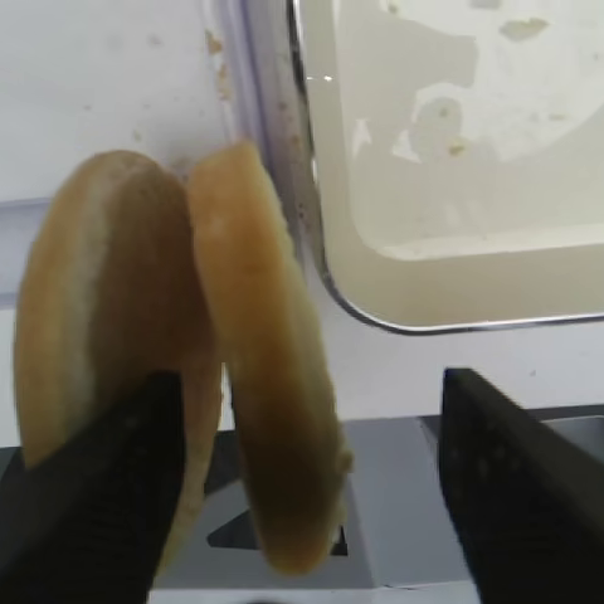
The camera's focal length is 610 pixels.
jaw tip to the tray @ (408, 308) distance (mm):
68
